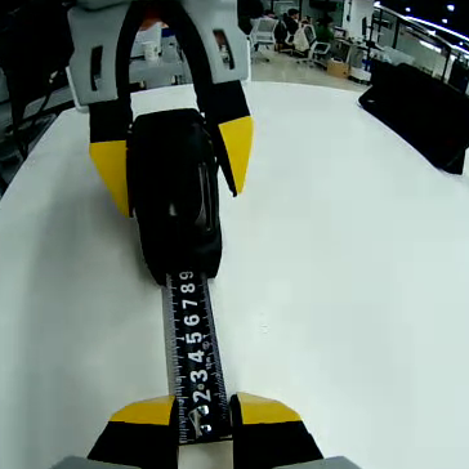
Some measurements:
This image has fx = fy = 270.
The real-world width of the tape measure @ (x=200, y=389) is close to 2.3 centimeters.
